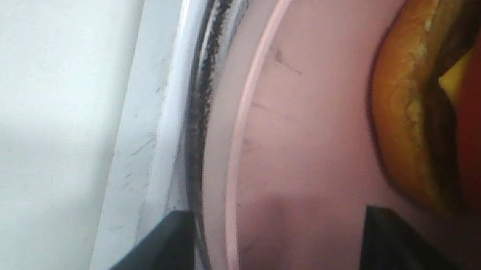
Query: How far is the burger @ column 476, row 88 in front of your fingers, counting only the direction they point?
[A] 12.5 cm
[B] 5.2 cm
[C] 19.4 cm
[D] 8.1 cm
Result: [B]
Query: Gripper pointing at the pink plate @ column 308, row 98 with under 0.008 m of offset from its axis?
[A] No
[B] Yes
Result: [A]
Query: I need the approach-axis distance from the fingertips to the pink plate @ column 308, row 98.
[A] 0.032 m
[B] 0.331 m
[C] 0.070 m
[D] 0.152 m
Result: [C]
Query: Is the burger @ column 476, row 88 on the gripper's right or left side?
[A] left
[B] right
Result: [B]
